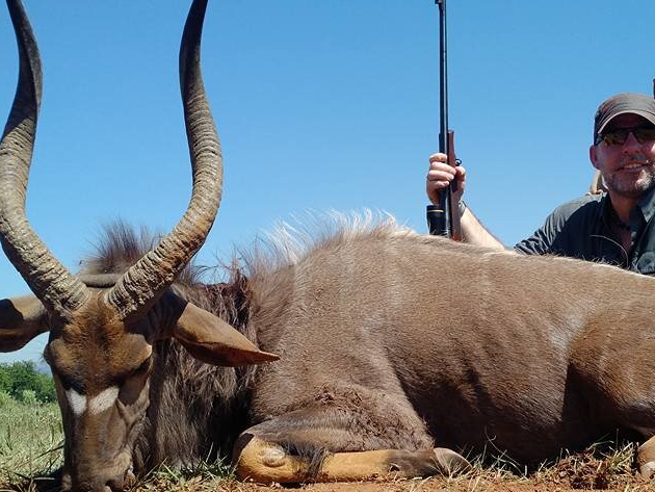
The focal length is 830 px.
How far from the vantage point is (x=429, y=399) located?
4718 mm

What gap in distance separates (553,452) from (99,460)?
2.44 m

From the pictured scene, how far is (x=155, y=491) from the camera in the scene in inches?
168

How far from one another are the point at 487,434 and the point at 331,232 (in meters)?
1.67

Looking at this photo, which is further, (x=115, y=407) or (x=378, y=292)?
(x=378, y=292)

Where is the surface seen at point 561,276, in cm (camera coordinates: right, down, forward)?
(141, 18, 491)

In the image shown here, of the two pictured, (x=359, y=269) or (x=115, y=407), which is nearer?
(x=115, y=407)

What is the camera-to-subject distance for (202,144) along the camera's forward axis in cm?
459

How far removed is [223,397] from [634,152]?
332cm

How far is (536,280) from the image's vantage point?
16.0ft

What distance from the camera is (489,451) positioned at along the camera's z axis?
15.5 feet

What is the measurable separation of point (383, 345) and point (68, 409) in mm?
1714

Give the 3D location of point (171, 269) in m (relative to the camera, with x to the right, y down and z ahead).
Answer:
(-0.78, 0.12, 4.26)

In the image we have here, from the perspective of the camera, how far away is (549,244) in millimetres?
6586

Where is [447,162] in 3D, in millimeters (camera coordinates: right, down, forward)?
(1038, -719, 7141)

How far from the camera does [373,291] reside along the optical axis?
4.98 m

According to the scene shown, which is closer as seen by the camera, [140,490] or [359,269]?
[140,490]

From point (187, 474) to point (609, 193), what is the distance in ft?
11.7

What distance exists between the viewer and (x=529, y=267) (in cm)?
500

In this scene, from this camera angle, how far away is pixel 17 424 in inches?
305

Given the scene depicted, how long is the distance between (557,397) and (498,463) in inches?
20.3
